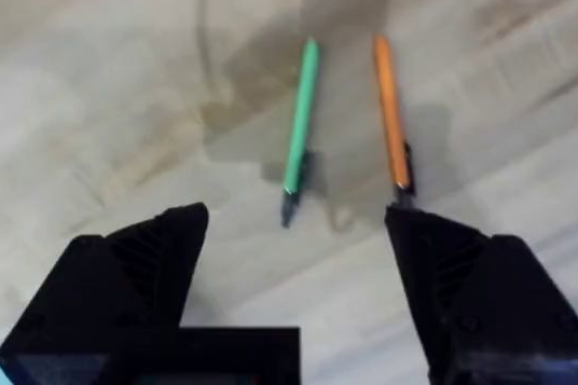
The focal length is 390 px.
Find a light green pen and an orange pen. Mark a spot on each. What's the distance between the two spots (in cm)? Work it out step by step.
Light green pen: pixel (297, 162), depth ≈ 30.9 cm
Orange pen: pixel (400, 165), depth ≈ 30.9 cm
Difference in the image plane ≈ 8.1 cm
Depth difference = 30.9 - 30.9 = 0.0 cm
Straight-line distance = √(difference in the image plane² + depth difference²) = √(8.1² + 0.0²) = 8.1 cm
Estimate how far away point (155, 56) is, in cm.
29.2
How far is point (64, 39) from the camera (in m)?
0.289
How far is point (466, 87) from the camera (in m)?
0.298
